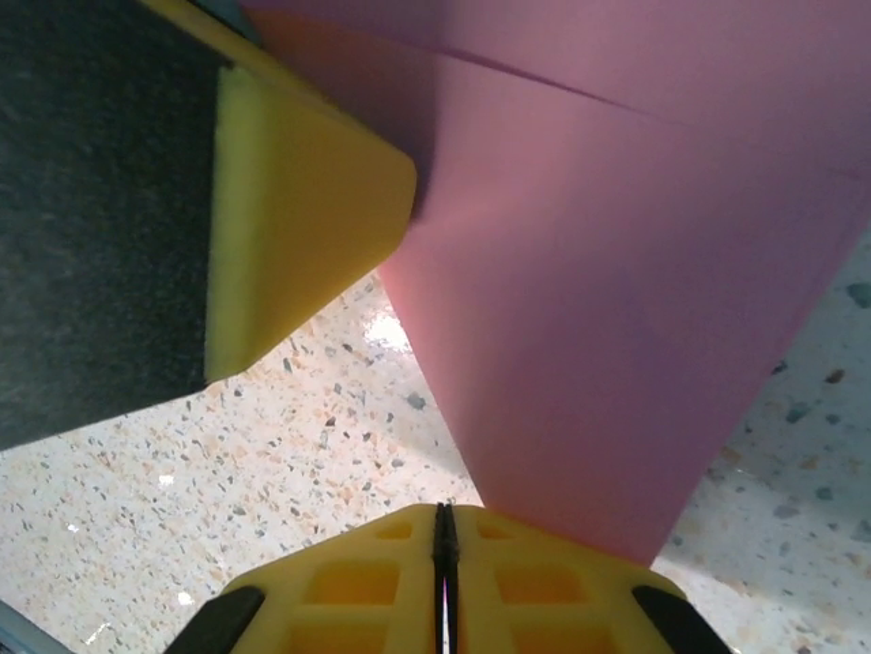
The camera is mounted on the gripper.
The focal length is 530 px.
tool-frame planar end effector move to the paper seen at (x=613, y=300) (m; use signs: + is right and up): +0.024, +0.042
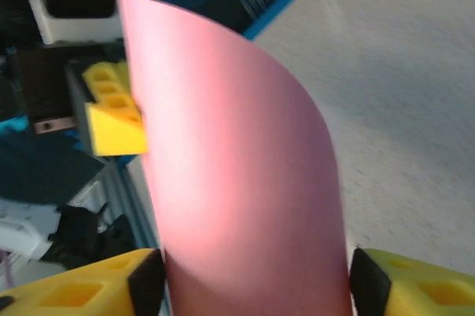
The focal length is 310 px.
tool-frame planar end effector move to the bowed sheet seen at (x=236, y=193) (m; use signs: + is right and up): -0.006, +0.028
